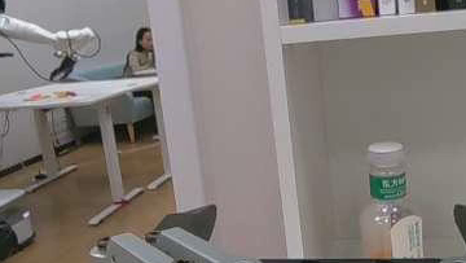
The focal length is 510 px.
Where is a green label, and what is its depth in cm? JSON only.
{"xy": [387, 188], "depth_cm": 55.3}
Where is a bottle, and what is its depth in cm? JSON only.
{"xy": [390, 226], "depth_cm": 55.0}
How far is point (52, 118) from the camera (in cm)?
467.4
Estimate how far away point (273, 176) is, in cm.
80.7
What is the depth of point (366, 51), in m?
0.74
